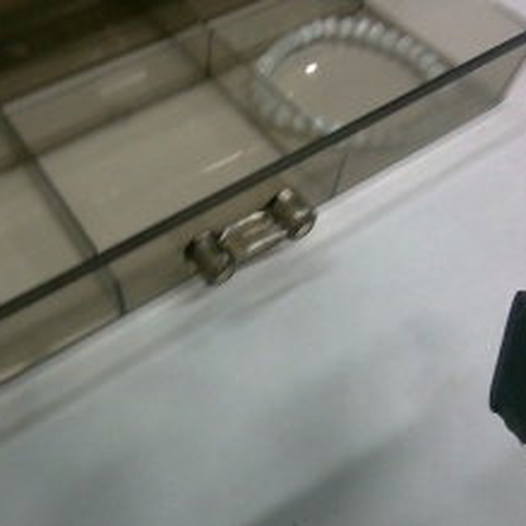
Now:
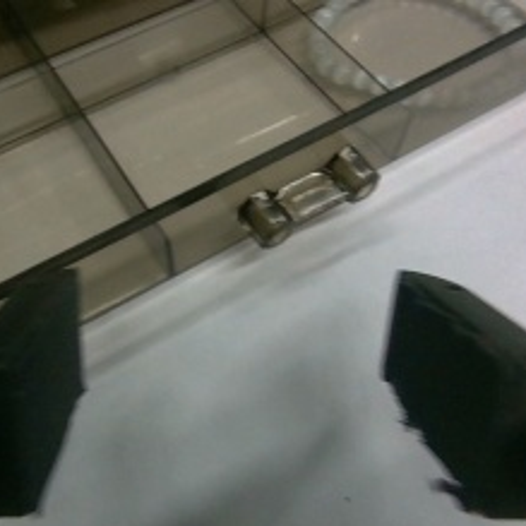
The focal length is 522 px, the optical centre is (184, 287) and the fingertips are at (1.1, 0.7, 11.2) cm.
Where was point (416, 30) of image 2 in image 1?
[351, 74]
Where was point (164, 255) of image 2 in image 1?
[115, 295]
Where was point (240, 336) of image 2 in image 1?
[192, 370]
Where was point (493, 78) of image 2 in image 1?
[421, 119]
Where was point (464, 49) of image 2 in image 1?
[396, 91]
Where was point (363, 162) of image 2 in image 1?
[302, 201]
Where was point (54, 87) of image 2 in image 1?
[6, 132]
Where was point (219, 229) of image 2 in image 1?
[167, 268]
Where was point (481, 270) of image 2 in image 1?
[415, 300]
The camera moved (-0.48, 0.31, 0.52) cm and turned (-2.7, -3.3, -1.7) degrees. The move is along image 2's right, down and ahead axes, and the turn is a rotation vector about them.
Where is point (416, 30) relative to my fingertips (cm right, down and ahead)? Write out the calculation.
Same point in image 1: (351, 74)
Lens distortion: small, but there's too little parallax to triangulate reliably
Estimated depth ≈ 17.3 cm
Right of the camera = (x - centre x) × depth / focal length = (416 - 184) × 17.3 / 522 = 7.7 cm
Down from the camera = (y - centre y) × depth / focal length = (30 - 287) × 17.3 / 522 = -8.5 cm
Offset = (right, down, depth) - fingertips = (7.7, -8.5, 17.3) - (1.1, 0.7, 11.2) = (6.6, -9.2, 6.1) cm
Is that point where the fingertips would close? no
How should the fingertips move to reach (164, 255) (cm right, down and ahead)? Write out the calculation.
Same point in image 1: (115, 295)
Lens distortion: small
Without the rotation = (115, 295) rotated by (2.7, 3.3, 1.7) degrees = (146, 269)
Disparity in x = 146 - 164 = -18 px
Pixels from centre = 146 - 184 = -38 px
Depth = (focal length × move right - pixels from centre × move ahead) / disparity = (522 × (-0.48) - (-38) × 0.52) / (-18) = (-250.56 - (-19.76)) / (-18) = -230.8 / (-18) = 12.8 cm
Right of the camera = (x - centre x) × depth / focal length = (164 - 184) × 12.8 / 522 = -0.5 cm
Down from the camera = (y - centre y) × depth / focal length = (255 - 287) × 12.8 / 522 = -0.8 cm
Offset = (right, down, depth) - fingertips = (-0.5, -0.8, 12.8) - (1.1, 0.7, 11.2) = (-1.6, -1.5, 1.6) cm
Is that point where the fingertips would close? no
